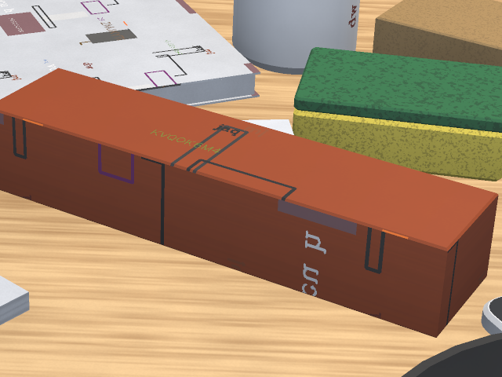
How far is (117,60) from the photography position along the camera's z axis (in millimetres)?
656

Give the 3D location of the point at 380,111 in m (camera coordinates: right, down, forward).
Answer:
(0.054, -0.033, 0.582)

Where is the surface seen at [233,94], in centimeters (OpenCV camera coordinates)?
(-0.8, -4.4, 65.2)

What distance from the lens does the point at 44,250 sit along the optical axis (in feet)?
1.723

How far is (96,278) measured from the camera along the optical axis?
510 mm

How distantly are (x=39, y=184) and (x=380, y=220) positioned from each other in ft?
0.484

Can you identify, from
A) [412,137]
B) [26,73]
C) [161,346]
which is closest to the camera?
[161,346]

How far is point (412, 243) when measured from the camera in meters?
0.472

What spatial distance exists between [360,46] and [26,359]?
31.4 centimetres

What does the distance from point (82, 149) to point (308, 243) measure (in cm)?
9.9

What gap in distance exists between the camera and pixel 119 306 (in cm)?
49.4

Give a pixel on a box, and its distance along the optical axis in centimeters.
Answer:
[250, 198], 50.0 centimeters

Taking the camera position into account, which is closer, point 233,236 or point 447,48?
point 233,236

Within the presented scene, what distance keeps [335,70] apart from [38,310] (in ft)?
0.634

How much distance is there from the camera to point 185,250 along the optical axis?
1.727 ft

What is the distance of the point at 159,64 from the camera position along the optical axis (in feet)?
2.143

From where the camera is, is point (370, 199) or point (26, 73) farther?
point (26, 73)

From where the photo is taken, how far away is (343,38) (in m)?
0.677
